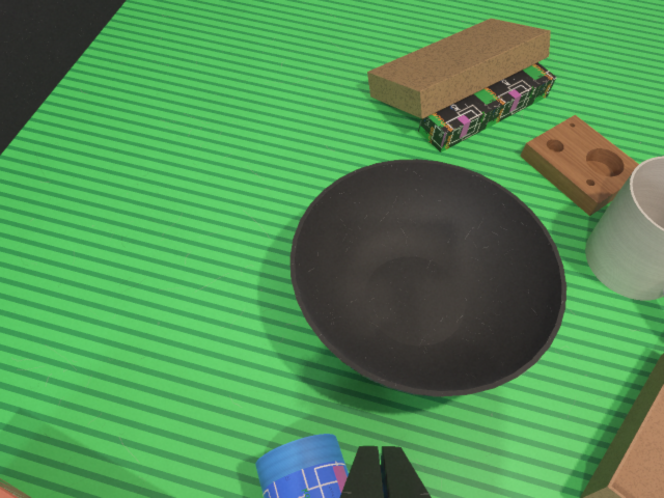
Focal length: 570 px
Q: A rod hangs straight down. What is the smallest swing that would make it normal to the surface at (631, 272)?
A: About 88°
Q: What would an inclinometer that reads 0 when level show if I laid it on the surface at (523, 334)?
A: About 54°
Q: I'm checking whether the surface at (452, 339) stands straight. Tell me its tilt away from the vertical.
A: About 82°
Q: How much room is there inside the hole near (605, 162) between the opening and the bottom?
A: About 1.5 cm
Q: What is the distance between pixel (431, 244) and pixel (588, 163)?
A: About 17.0 cm
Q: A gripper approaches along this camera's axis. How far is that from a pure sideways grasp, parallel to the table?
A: About 56°
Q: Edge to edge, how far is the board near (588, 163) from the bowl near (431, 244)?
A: About 8.7 cm
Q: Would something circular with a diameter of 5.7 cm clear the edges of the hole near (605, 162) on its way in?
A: Nope
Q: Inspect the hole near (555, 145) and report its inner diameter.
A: About 1.5 cm
